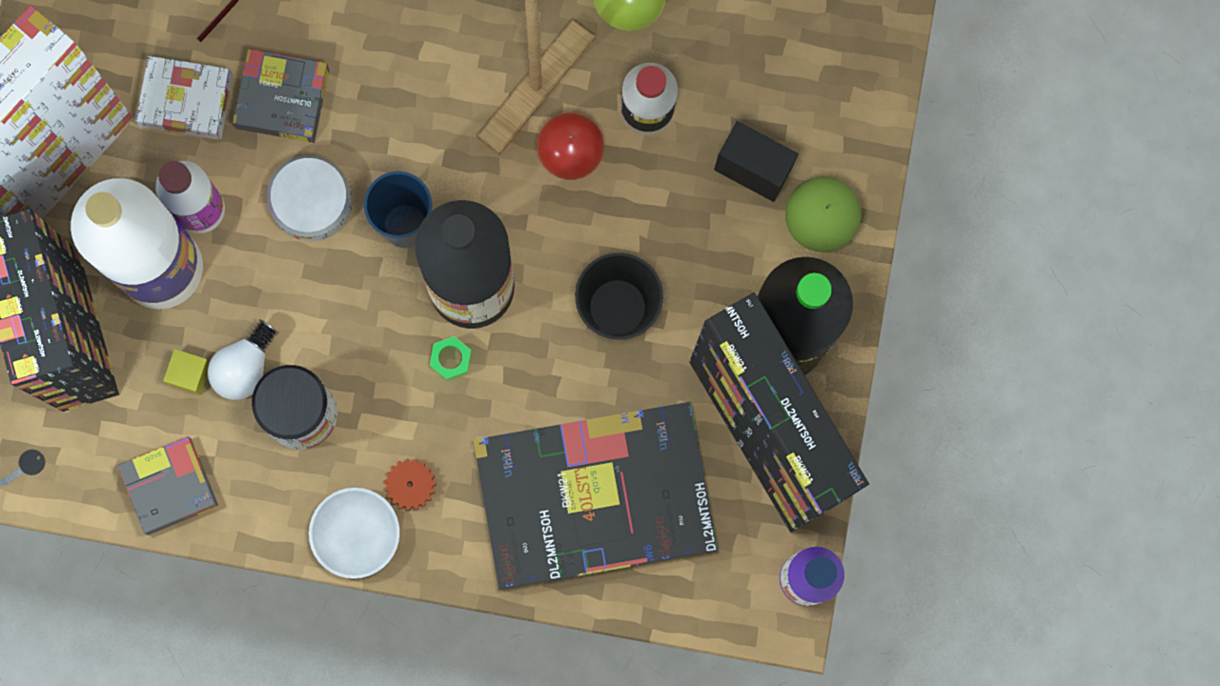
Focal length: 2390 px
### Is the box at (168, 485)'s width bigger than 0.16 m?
No

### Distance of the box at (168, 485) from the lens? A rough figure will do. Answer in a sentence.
The image puts the box at (168, 485) at a depth of 2.4 m.

